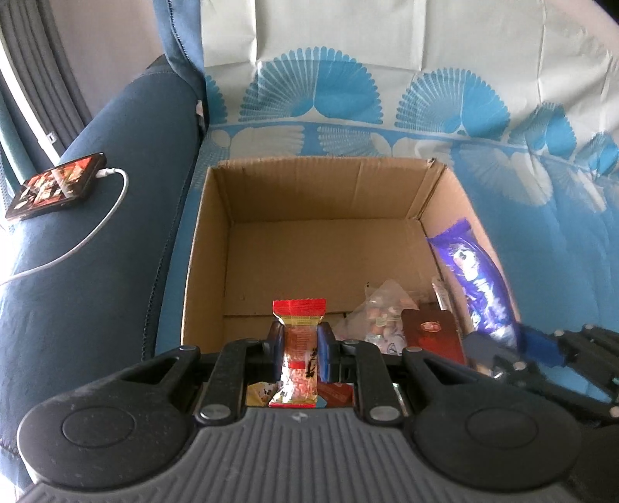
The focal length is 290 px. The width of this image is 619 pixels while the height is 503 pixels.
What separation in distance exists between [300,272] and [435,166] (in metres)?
0.209

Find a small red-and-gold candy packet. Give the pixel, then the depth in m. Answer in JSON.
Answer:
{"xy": [298, 341], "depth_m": 0.150}

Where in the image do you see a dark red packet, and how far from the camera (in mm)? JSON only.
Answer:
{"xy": [431, 336], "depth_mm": 254}

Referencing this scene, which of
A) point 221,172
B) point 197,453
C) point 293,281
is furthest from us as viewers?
point 293,281

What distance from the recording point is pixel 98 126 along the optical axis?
31.8 centimetres

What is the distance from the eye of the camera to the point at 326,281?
33.8 cm

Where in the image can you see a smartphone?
(53, 190)

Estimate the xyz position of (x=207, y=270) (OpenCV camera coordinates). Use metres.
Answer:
(-0.092, 0.012, 0.269)

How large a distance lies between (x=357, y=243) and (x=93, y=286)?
0.311m

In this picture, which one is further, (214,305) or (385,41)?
(385,41)

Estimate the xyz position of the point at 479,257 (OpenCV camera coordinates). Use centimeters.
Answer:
(10.5, 0.0, 14.7)

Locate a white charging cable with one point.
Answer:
(115, 209)

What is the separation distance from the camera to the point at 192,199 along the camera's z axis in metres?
0.429

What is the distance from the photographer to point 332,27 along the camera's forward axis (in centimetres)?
38.8

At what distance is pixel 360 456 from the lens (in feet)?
0.149

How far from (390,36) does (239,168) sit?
39.4cm

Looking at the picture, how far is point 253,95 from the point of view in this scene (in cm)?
47.6

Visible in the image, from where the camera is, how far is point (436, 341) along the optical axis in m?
0.253

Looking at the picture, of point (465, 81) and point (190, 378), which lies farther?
point (465, 81)

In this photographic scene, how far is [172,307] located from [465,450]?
35.3 centimetres

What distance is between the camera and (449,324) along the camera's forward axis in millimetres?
273
